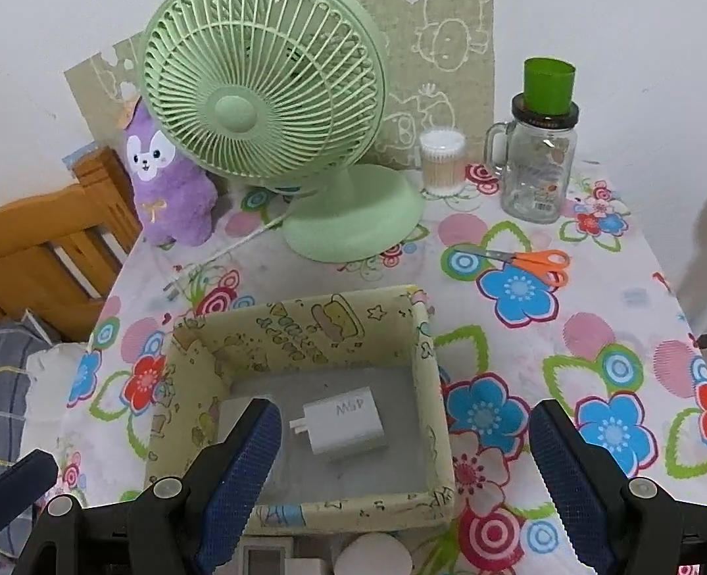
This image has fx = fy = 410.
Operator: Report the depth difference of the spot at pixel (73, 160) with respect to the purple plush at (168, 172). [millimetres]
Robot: Just about 80 mm.
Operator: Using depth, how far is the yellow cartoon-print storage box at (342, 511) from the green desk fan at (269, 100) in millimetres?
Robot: Just about 269 mm.
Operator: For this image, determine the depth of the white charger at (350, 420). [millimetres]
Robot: The camera is 291 mm from the white charger at (350, 420).
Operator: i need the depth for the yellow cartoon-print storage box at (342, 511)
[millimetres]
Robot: Estimated at 192 mm.
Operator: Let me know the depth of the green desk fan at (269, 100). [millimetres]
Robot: Maybe 267 mm.
